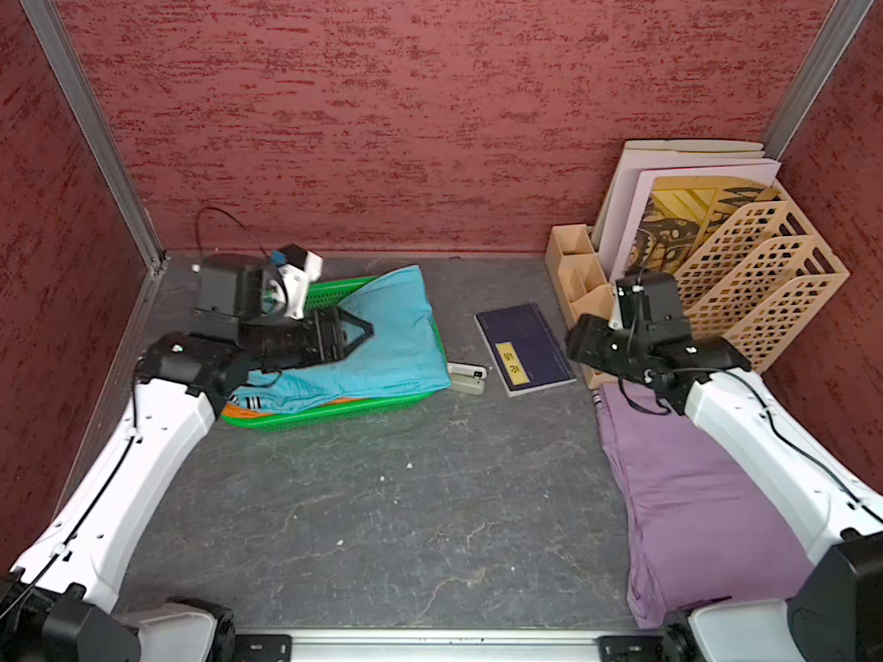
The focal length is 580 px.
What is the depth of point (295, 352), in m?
0.655
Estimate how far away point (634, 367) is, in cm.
67.6
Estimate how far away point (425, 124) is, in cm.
102.1
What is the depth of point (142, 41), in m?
0.911
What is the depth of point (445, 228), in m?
1.220
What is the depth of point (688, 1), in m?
0.862
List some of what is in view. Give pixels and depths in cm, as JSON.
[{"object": "pale pink folder", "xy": [644, 162], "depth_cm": 99.4}]
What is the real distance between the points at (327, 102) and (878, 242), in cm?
86.6
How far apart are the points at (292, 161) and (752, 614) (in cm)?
95.2
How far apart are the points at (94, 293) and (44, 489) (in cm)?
34.0
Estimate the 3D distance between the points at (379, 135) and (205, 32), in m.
0.320
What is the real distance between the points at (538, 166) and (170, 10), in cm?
66.9
